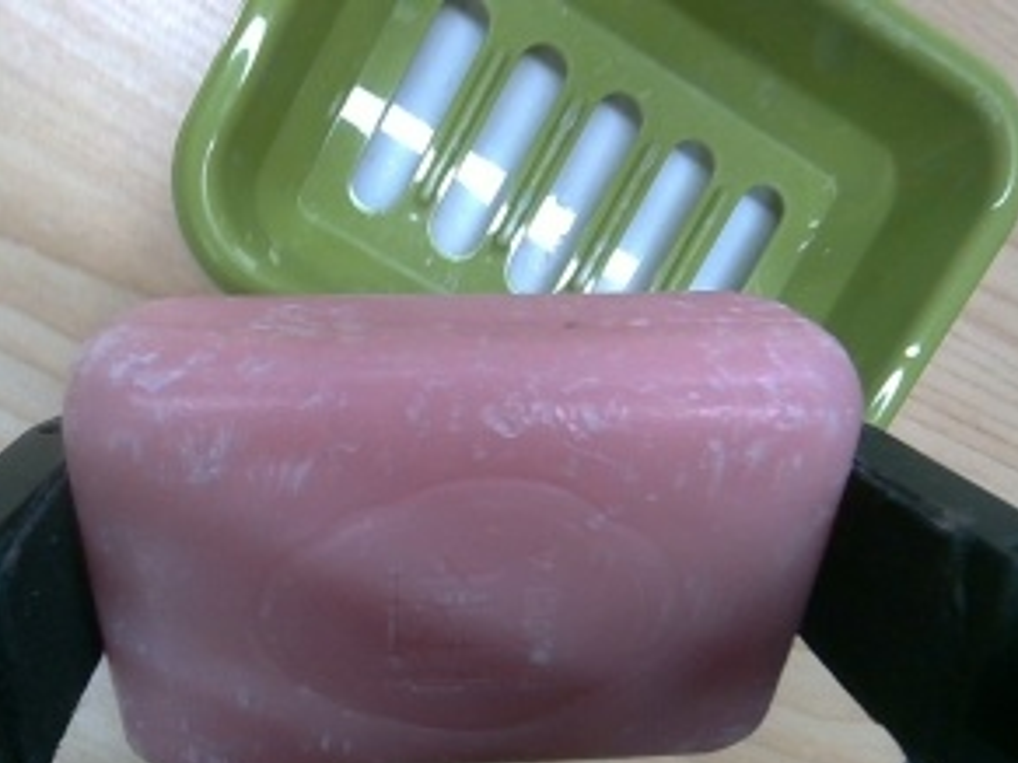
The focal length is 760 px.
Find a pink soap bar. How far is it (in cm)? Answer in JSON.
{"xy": [467, 526], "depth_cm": 6.7}
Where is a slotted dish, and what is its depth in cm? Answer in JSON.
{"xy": [641, 145], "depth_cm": 14.6}
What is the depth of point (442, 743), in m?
0.078
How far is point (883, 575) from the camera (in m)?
0.072
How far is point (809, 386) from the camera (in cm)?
6.6
